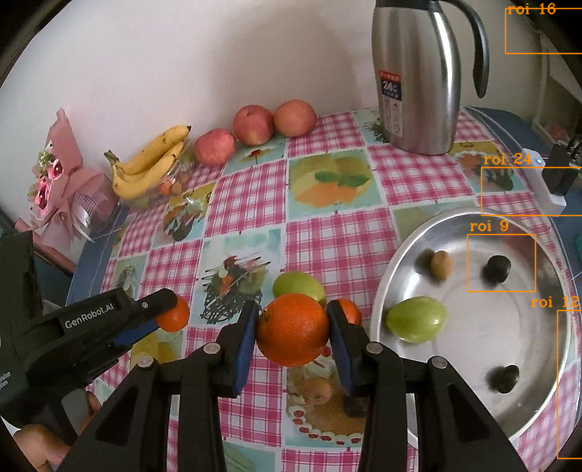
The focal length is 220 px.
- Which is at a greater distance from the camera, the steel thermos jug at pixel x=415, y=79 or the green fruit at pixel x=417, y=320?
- the steel thermos jug
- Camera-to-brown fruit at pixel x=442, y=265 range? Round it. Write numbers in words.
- seventeen centimetres
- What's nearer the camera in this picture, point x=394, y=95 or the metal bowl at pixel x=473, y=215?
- the metal bowl at pixel x=473, y=215
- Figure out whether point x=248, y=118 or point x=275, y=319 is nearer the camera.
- point x=275, y=319
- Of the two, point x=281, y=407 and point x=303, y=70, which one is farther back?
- point x=303, y=70
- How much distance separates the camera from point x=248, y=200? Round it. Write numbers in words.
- thirty-one centimetres
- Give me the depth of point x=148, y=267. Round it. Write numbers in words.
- thirty-two centimetres
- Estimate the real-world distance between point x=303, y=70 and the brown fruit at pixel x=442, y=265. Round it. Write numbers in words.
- thirty-eight centimetres
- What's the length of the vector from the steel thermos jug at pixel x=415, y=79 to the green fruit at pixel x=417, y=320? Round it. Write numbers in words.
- twenty-six centimetres
